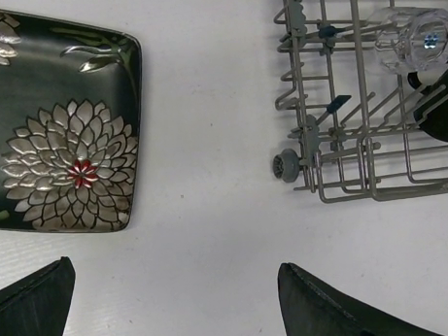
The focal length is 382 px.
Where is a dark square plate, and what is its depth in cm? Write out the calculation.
Position in the image: (26, 115)
Edges: (18, 229), (32, 16)
Apparent size = √((32 − 18)² + (229 − 16)²) = 213 px
True size ≈ 19.5 cm
Distance = focal length × true size ÷ apparent size = 382 × 19.5 ÷ 213 = 35.0 cm
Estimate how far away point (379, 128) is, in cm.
44.7
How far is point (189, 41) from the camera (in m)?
0.398
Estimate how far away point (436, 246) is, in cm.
49.0
